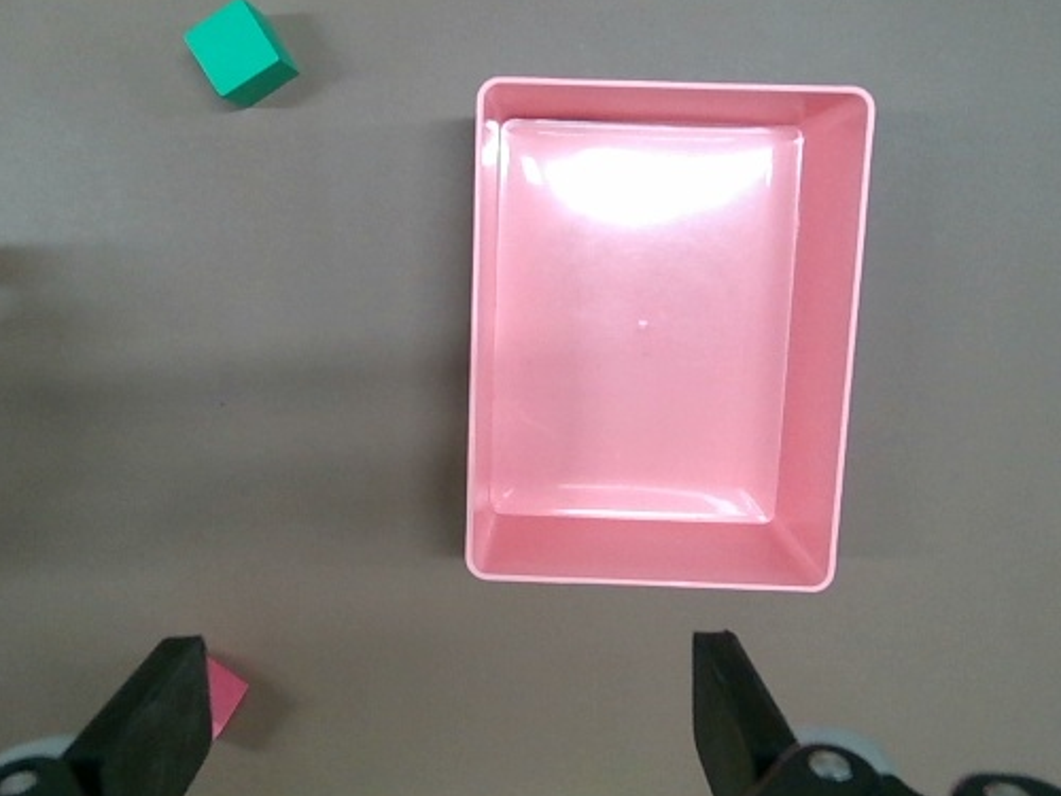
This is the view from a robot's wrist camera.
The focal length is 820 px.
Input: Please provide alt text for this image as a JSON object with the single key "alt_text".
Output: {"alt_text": "An empty pink rectangular bin and a green block on a grey surface, with a pink object partly hidden behind one of two black gripper fingers."}
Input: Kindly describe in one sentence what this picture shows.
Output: The picture shows a grey surface viewed from above, with an empty pink rectangular container, a green block at the upper left, and a pink object partly hidden by the left of two black gripper fingers.
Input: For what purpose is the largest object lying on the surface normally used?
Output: Holding or storing items
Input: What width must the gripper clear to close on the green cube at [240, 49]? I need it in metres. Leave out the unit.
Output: 0.056
